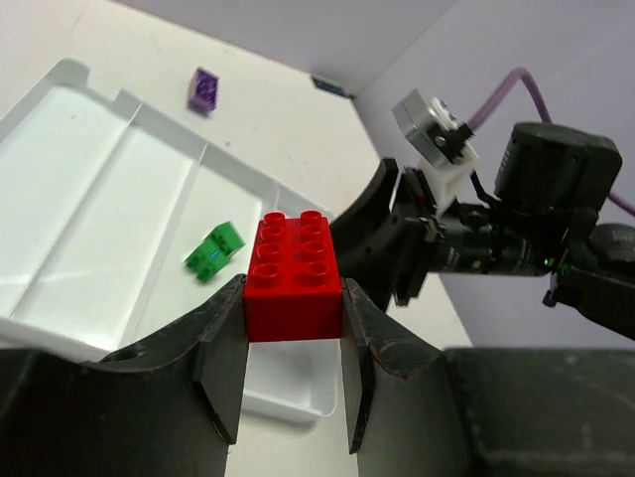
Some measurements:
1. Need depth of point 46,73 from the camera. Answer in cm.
Roughly 36.9 cm.
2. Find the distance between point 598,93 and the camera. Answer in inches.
Estimated at 24.1 in.
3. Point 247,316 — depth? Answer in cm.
About 12.5 cm from the camera.
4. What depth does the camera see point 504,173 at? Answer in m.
Roughly 0.281 m from the viewpoint.
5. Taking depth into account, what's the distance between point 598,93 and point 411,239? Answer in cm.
Straight line: 56.9 cm.
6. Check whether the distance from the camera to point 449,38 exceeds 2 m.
No.
